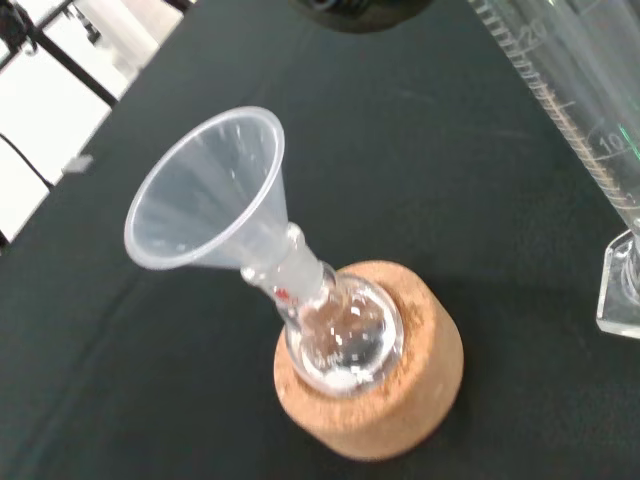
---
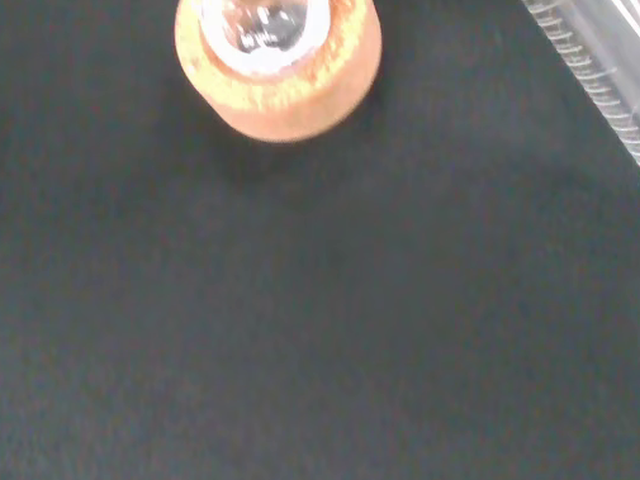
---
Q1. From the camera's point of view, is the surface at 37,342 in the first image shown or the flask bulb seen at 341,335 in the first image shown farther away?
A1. surface at 37,342 in the first image shown

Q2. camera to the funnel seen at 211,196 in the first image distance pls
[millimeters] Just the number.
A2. 230

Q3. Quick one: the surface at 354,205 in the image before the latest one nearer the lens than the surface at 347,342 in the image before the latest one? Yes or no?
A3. No.

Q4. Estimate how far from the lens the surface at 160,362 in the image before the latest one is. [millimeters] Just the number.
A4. 373

